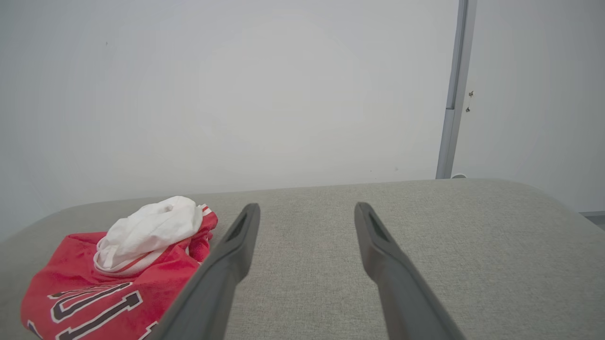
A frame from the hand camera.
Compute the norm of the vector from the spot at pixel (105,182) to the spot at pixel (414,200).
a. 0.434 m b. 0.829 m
b
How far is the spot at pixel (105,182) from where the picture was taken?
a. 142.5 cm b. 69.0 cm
b
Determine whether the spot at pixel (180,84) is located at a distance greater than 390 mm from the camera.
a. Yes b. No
a
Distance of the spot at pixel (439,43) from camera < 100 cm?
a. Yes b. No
a
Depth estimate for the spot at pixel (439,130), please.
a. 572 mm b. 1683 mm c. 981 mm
a
